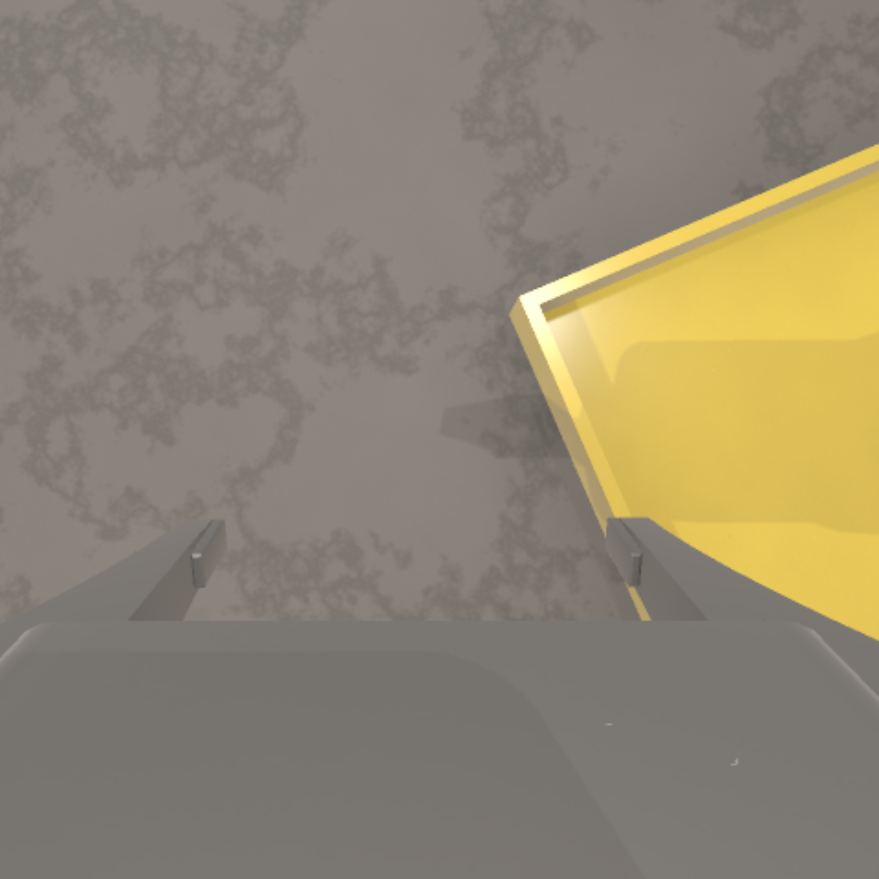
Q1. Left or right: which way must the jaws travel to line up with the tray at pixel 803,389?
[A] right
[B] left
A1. [A]

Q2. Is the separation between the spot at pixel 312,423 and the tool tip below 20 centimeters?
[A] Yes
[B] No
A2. [A]

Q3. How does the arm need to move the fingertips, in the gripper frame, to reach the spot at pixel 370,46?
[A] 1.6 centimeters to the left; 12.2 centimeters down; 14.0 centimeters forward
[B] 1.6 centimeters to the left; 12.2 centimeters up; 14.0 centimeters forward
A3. [B]

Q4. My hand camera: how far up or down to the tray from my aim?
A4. 1.0 centimeters up.

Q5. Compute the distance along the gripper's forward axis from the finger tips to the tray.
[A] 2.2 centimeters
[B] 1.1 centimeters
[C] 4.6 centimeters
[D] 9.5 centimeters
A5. [D]

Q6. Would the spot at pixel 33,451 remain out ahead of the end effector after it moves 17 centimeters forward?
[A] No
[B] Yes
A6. [A]

